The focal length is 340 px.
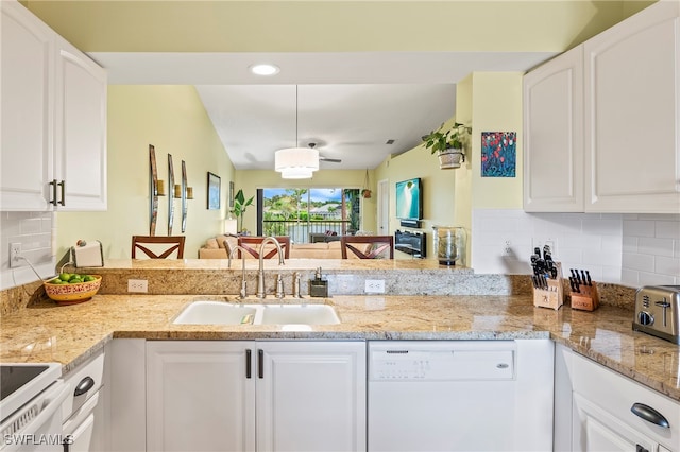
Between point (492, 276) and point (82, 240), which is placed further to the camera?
point (82, 240)

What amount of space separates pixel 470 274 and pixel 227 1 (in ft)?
6.36

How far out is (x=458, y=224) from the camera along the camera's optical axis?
2.14 metres

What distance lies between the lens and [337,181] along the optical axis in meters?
9.30

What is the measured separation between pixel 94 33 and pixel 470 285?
240 centimetres

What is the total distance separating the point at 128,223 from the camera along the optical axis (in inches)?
124

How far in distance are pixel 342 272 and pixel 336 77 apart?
1.17 m

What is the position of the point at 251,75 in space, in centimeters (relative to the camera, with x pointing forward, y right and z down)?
(203, -52, -89)

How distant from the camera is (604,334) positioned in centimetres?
134

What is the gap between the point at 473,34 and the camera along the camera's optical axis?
1.75m

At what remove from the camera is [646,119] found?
1312 millimetres

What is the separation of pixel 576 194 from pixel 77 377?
213 cm

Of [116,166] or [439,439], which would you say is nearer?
[439,439]

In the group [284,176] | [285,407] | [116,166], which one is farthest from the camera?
[284,176]

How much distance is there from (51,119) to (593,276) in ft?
8.85

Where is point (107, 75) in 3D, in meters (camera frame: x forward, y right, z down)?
(2.01, -1.36, -0.88)

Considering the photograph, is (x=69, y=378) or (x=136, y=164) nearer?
(x=69, y=378)

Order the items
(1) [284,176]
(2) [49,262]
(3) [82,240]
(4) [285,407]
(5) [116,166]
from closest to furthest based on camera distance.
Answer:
(4) [285,407]
(2) [49,262]
(3) [82,240]
(5) [116,166]
(1) [284,176]

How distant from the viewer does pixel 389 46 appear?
1749mm

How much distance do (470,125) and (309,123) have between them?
4514 mm

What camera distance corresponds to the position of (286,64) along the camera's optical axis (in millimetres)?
1877

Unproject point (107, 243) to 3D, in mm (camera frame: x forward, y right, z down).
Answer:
(2826, -1909, 144)

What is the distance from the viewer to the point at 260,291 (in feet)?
6.13
